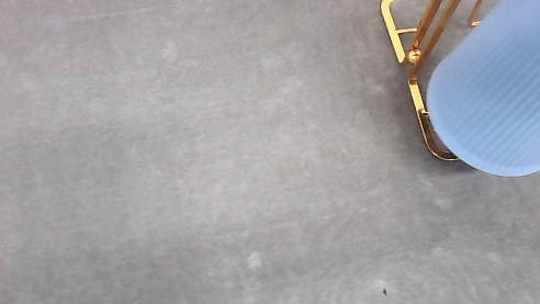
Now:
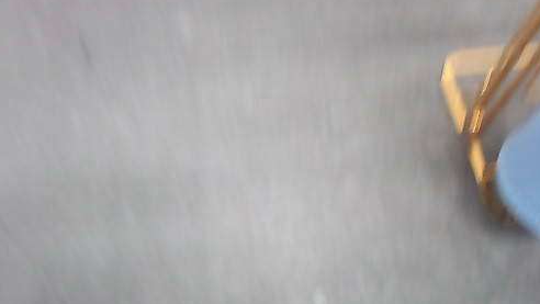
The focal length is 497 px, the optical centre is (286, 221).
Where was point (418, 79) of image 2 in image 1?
[356, 7]
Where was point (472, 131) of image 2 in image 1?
[415, 63]
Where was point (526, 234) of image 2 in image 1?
[471, 172]
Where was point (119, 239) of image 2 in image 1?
[30, 208]
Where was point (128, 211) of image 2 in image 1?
[39, 176]
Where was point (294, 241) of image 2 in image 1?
[224, 198]
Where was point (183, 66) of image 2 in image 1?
[92, 6]
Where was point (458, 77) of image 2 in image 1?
[400, 2]
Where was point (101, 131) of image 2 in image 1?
[3, 87]
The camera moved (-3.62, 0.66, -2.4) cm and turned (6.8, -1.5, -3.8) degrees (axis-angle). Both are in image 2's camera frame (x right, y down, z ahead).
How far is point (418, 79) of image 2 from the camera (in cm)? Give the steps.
In image 1: (356, 7)
Lens distortion: small
Corrected for the turn = (356, 7) rotated by (-6.8, 1.5, 3.8) degrees = (378, 78)
Disparity in x = 378 - 418 = -40 px
Pixels from centre = 378 - 286 = 92 px
Depth = (focal length * move right - pixels from centre * move ahead) / disparity = (497 * (-3.62) - 92 * (-2.4)) / (-40) = (-1799.14 - (-220.8)) / (-40) = -1578.34 / (-40) = 39.5 cm
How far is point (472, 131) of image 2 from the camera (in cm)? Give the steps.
In image 1: (415, 63)
Lens distortion: small
Corrected for the turn = (415, 63) rotated by (-6.8, 1.5, 3.8) degrees = (433, 134)
Disparity in x = 433 - 472 = -39 px
Pixels from centre = 433 - 286 = 147 px
Depth = (focal length * move right - pixels from centre * move ahead) / disparity = (497 * (-3.62) - 147 * (-2.4)) / (-39) = (-1799.14 - (-352.8)) / (-39) = -1446.34 / (-39) = 37.1 cm
